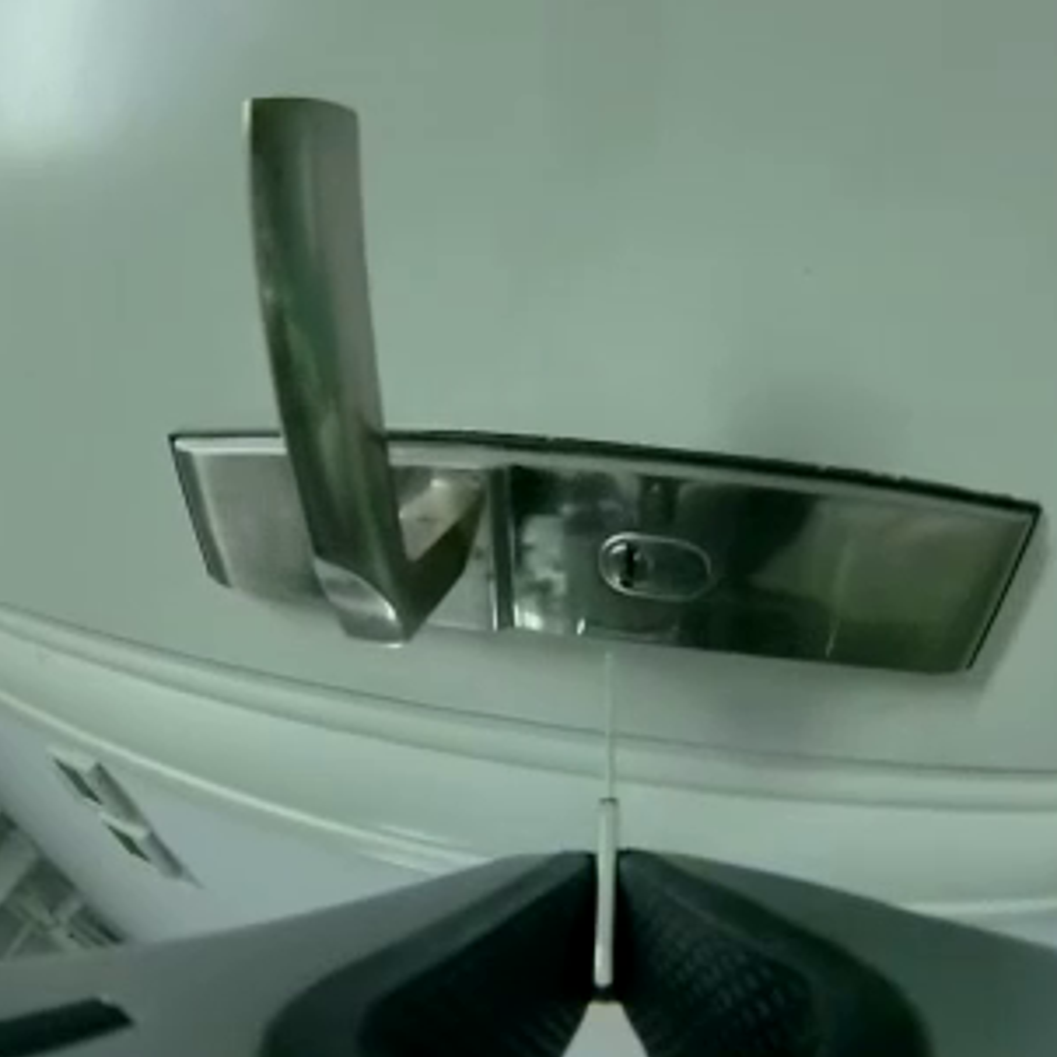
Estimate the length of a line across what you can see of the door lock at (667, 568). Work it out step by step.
Real span: about 3.7 cm
Edges: (600, 568), (712, 568)
Span in the image = 712 - 600 = 112 px
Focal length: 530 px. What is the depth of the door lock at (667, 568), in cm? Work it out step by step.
Distance = focal length * real span / span in the image = 530 * 3.7 / 112 = 17.5 cm
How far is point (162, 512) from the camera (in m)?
0.206
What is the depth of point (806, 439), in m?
0.154
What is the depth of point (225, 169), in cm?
12.7
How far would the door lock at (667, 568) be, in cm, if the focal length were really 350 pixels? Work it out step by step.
Distance = focal length * real span / span in the image = 350 * 3.7 / 112 = 11.6 cm
